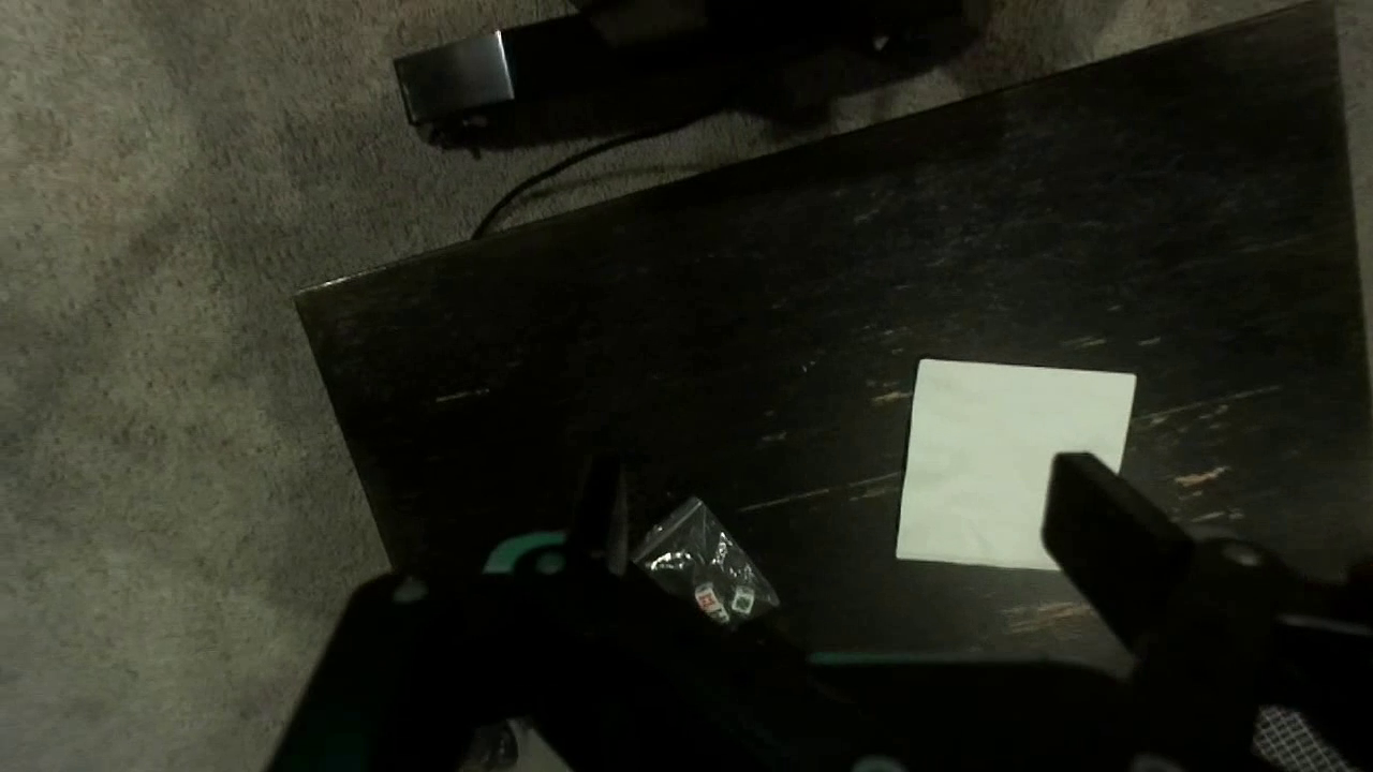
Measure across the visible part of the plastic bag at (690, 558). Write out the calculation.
True span: about 10.9 cm
Endpoints: (661, 523), (744, 620)
Apparent span = sqrt((744 - 661)^2 + (620 - 523)^2) = 128 px
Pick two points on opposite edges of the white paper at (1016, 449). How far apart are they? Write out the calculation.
True span: about 16.1 cm
Endpoints: (1007, 566), (1024, 367)
Apparent span = sqrt((1024 - 1007)^2 + (566 - 367)^2) = 200 px
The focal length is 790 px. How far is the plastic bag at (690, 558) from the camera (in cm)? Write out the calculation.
Depth = focal length * true span / apparent span = 790 * 10.9 / 128 = 67.3 cm
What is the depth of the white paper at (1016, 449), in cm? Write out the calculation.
Depth = focal length * true span / apparent span = 790 * 16.1 / 200 = 63.6 cm
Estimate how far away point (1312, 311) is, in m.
0.569
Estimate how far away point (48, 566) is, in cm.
128.5
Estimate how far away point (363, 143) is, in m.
1.075
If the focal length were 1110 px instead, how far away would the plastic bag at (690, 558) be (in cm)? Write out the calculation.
Depth = focal length * true span / apparent span = 1110 * 10.9 / 128 = 94.5 cm
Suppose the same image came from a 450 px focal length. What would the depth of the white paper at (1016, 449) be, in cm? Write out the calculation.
Depth = focal length * true span / apparent span = 450 * 16.1 / 200 = 36.2 cm
